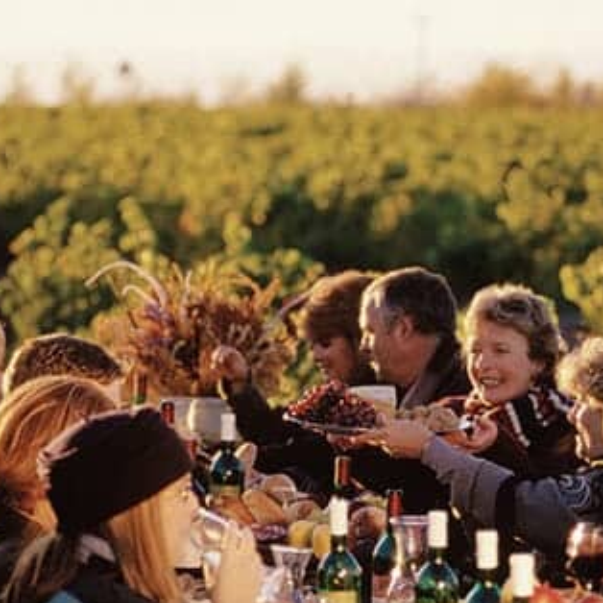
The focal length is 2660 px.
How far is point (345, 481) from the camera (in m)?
6.438
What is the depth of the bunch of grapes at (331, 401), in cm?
756.2
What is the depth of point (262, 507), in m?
7.355
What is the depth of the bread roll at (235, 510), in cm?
733.6
